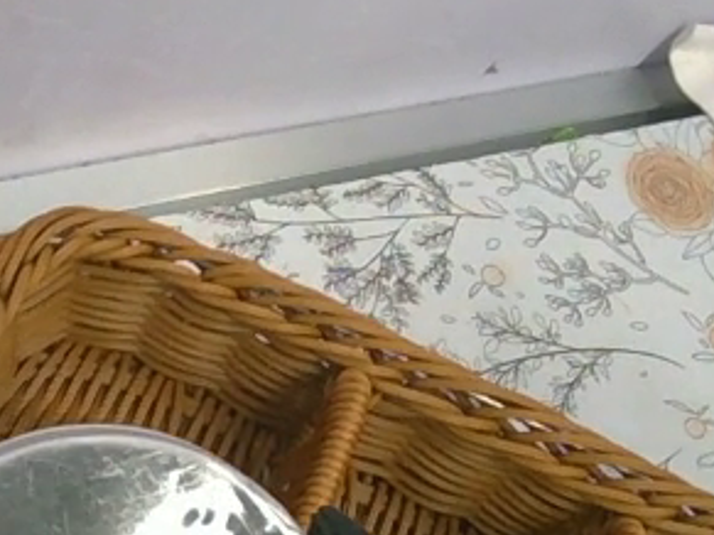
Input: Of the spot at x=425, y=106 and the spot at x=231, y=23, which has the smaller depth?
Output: The spot at x=231, y=23
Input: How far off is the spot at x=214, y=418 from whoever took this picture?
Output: 32.5 centimeters
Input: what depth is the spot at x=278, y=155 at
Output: 40.6 centimeters
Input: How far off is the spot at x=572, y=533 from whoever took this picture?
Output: 32.4 centimeters
